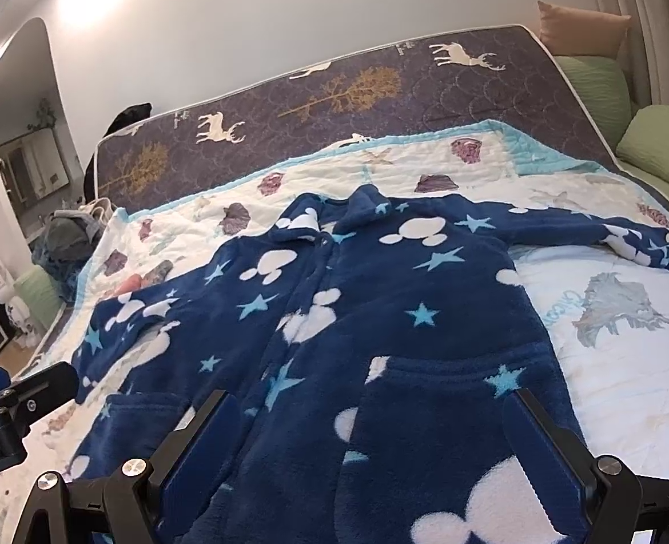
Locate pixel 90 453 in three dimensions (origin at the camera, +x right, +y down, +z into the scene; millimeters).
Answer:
(-222, 152, 226)

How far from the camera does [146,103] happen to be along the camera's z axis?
132.5 cm

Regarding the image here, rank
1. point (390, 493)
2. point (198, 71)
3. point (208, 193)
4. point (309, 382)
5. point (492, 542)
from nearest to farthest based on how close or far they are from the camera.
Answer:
point (492, 542)
point (390, 493)
point (309, 382)
point (208, 193)
point (198, 71)

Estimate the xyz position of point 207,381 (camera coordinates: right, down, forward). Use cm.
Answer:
(-11.5, 9.4, 29.0)

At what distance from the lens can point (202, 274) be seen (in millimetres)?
544

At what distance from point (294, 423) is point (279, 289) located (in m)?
0.208

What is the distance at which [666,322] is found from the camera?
215 mm

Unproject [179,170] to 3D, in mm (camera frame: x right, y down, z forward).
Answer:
(-607, -396, 1249)

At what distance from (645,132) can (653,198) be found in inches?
17.16

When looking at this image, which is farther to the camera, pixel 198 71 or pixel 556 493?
pixel 198 71

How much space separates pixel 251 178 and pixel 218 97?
21.97 inches

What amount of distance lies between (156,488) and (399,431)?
0.156 meters

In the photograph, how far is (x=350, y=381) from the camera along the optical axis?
235 mm

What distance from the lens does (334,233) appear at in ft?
1.606

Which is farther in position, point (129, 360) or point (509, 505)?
point (129, 360)

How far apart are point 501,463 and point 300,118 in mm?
1196

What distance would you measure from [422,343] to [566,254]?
22.8 cm

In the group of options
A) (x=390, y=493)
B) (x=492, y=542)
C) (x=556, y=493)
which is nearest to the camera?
(x=556, y=493)

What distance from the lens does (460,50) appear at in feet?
3.389

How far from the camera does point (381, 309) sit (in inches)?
11.84

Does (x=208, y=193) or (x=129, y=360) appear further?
(x=208, y=193)

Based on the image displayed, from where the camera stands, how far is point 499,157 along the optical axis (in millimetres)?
833

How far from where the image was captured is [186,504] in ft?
0.233
